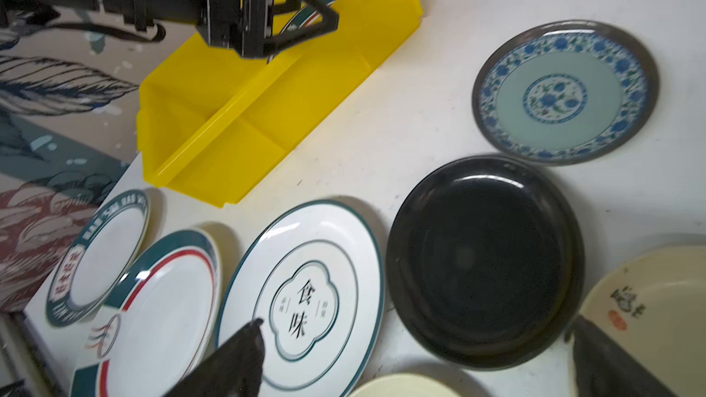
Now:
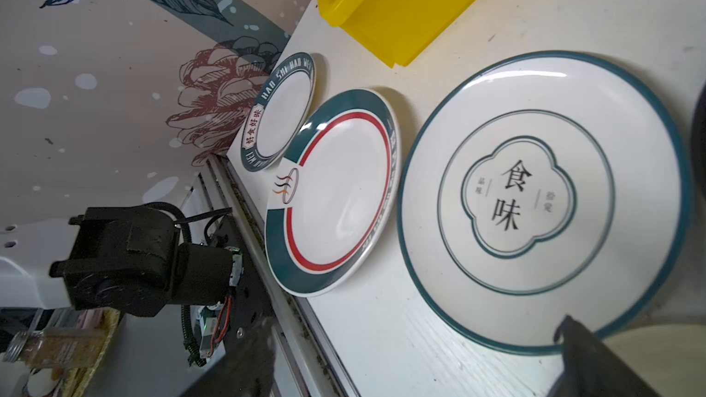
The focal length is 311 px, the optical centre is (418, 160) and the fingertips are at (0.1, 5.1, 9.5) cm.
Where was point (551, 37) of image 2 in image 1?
[334, 185]
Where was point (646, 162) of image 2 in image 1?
[371, 272]
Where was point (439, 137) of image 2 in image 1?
[253, 269]
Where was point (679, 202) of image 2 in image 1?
[379, 296]
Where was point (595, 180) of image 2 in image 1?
[349, 287]
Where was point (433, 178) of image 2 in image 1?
[248, 304]
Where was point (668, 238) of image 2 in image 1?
[372, 322]
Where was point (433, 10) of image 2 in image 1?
[253, 164]
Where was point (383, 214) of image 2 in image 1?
[200, 347]
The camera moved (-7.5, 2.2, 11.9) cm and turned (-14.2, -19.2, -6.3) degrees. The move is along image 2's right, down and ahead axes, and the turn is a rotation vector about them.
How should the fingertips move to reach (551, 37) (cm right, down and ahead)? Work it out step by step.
Match in image 1: (334, 185)
Lens distortion: small
Corrected for the turn = (334, 185) rotated by (14.2, 19.2, 6.3) degrees = (442, 104)
Shift in x = 442 - 551 = -109 px
Pixels from centre = 442 - 418 = 24 px
Depth = (focal length × move right - pixels from centre × move ahead) / shift = (311 × (-7.5) - 24 × 11.9) / (-109) = (-2332.5 - 285.6) / (-109) = -2618.1 / (-109) = 24.0 cm
Right of the camera ≈ 10.3 cm
Down from the camera ≈ -8.9 cm
From the fingertips = (right, down, depth) - fingertips = (10.3, -8.9, 24.0) - (0.1, 5.1, 9.5) = (10.2, -14.0, 14.5) cm
Between the fingers? no
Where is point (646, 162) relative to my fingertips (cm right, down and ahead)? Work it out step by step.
Match in image 1: (371, 272)
Lens distortion: small
Corrected for the turn = (371, 272) rotated by (14.2, 19.2, 6.3) degrees = (469, 190)
Shift in x = 469 - 646 = -177 px
Pixels from centre = 469 - 418 = 51 px
Depth = (focal length × move right - pixels from centre × move ahead) / shift = (311 × (-7.5) - 51 × 11.9) / (-177) = (-2332.5 - 606.9) / (-177) = -2939.4 / (-177) = 16.6 cm
Right of the camera = (x - centre x) × depth / focal length = (646 - 418) × 16.6 / 311 = 12.2 cm
Down from the camera = (y - centre y) × depth / focal length = (162 - 160) × 16.6 / 311 = 0.1 cm
From the fingertips = (right, down, depth) - fingertips = (12.2, 0.1, 16.6) - (0.1, 5.1, 9.5) = (12.1, -5.0, 7.1) cm
Between the fingers? no
